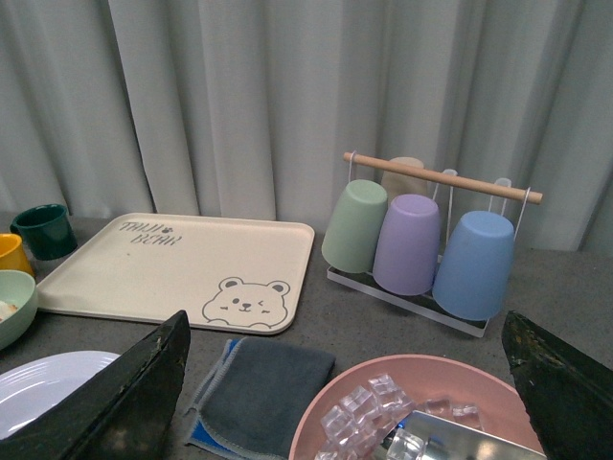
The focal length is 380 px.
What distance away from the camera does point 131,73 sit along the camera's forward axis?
1.855ft

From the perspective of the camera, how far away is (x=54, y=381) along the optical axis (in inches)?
15.60

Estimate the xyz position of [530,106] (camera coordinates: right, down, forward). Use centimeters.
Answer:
(32.2, -18.5, 54.5)

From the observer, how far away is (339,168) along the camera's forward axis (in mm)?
624

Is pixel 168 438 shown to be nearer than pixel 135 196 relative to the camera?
Yes

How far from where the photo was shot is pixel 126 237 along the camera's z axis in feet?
2.242

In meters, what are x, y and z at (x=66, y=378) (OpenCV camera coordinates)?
(-0.253, 0.151, 0.398)

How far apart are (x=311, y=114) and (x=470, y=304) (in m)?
0.359

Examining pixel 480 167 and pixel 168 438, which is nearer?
pixel 168 438

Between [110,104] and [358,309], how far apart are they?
509 mm

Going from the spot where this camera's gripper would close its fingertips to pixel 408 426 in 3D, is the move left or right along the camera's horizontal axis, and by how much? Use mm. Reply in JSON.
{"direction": "right", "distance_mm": 69}

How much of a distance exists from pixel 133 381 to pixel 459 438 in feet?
0.916

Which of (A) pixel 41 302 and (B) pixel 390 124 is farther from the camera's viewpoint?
(B) pixel 390 124

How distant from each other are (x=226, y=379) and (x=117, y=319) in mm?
200

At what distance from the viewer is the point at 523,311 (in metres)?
0.519

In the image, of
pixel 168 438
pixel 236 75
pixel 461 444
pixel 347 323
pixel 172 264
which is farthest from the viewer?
pixel 172 264

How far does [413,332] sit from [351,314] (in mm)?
82

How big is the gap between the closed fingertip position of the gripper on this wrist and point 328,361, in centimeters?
34.8

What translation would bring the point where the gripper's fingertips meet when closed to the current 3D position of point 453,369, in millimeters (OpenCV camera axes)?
(114, 90, 215)

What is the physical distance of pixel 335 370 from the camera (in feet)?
1.427

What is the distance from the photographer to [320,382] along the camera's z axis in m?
0.403

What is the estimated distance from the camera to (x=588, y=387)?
7.3cm

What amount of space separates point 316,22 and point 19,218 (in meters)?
0.566

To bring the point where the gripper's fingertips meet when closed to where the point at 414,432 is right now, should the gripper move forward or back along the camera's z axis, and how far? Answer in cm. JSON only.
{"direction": "forward", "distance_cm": 18.3}

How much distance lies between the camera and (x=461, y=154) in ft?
2.128

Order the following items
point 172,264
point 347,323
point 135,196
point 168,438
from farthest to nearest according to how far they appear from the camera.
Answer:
1. point 135,196
2. point 172,264
3. point 347,323
4. point 168,438

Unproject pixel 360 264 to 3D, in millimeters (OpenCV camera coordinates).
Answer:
(70, 40, 499)
